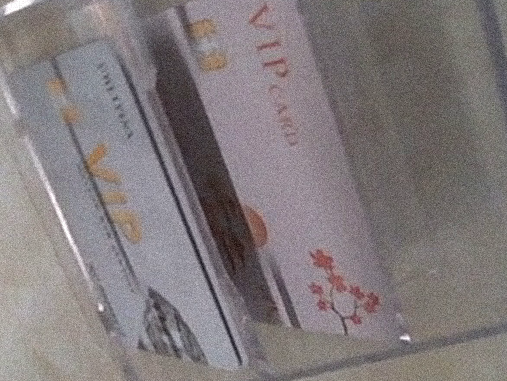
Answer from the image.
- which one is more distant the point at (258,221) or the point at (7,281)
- the point at (7,281)
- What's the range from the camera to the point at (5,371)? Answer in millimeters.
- 213mm
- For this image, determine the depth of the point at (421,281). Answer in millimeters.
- 216mm
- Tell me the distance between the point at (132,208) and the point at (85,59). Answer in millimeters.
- 37mm
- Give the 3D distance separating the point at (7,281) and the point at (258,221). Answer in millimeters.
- 90mm
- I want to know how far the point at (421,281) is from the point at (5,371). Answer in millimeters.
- 135mm
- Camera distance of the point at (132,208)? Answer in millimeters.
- 164mm
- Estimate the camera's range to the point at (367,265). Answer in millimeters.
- 154mm
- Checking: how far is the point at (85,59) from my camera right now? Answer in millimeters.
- 150mm
